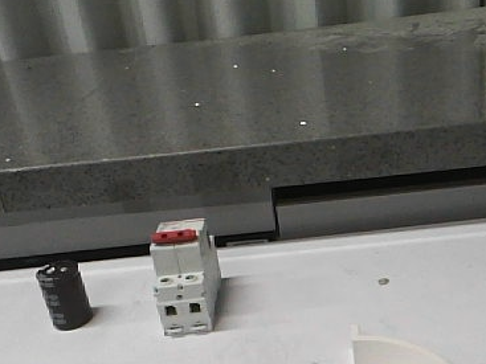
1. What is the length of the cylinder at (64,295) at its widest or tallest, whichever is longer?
About 5.3 cm
